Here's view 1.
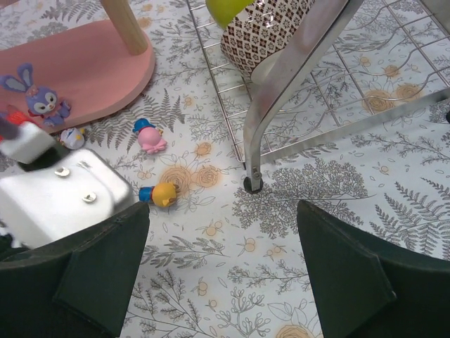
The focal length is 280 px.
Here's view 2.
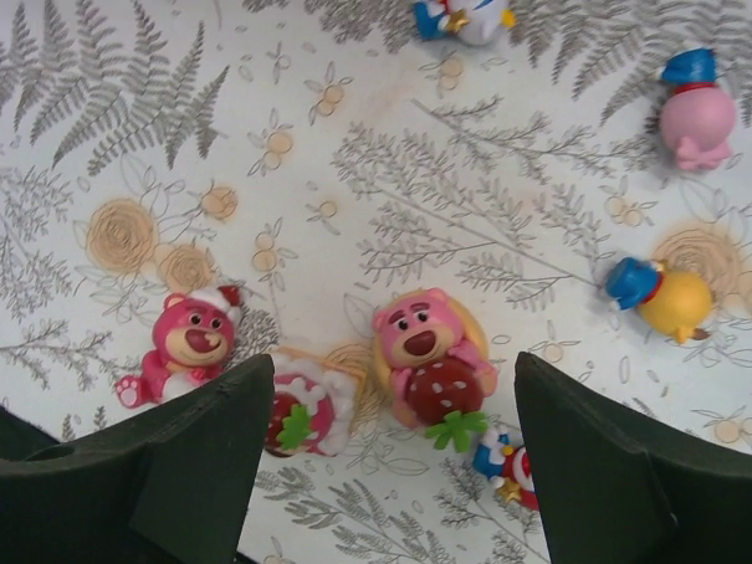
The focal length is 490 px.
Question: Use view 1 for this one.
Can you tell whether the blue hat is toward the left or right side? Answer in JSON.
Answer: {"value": "left"}

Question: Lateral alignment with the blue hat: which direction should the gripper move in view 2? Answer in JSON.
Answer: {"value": "right"}

